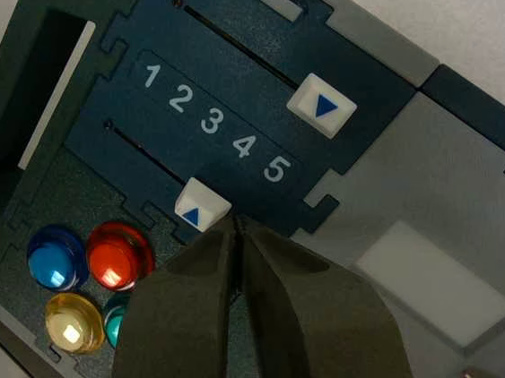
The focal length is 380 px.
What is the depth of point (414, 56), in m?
0.12
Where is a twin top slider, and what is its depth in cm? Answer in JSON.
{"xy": [321, 107], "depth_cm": 11.8}
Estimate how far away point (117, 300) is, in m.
0.17
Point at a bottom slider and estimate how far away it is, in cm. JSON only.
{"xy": [201, 203], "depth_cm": 14.2}
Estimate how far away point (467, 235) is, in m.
0.13
